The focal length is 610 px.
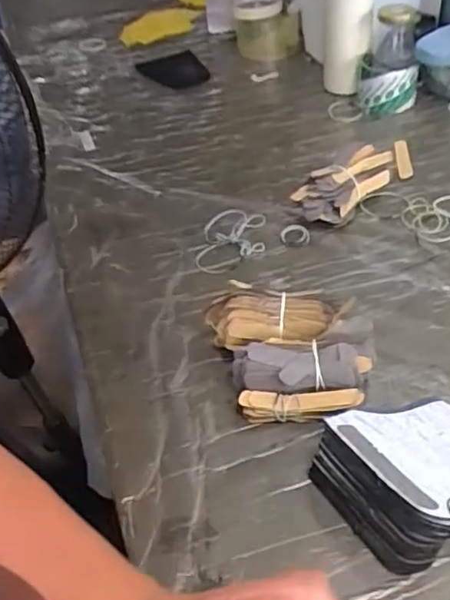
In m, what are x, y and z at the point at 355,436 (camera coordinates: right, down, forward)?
(0.093, 0.097, 0.426)

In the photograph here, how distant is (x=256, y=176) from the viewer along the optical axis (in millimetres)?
781

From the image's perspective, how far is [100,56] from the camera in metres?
1.089

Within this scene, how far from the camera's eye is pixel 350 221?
68.3 centimetres

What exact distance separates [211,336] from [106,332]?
105 millimetres

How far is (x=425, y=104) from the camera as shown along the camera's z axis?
88.1 cm

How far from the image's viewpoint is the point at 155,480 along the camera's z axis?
473mm

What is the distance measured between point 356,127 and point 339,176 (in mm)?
200

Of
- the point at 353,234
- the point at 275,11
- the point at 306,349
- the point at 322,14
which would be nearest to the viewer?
the point at 306,349

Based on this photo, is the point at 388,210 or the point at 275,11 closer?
the point at 388,210

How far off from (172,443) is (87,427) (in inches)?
10.79

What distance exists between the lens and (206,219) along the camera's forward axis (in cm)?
72.9

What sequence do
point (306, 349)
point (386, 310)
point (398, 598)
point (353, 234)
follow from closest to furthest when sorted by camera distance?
point (398, 598)
point (306, 349)
point (386, 310)
point (353, 234)

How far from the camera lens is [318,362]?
497 mm

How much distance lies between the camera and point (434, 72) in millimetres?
837

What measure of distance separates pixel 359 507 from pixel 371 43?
666 mm

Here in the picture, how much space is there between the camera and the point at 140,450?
490mm

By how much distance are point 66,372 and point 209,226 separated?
443mm

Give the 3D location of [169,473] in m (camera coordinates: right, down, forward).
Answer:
(-0.044, 0.137, 0.478)

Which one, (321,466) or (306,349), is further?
(306,349)

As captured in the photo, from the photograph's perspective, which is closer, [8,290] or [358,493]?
[358,493]

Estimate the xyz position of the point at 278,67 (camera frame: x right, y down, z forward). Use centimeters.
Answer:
(8.6, -36.7, 100.5)

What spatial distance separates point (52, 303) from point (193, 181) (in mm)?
333
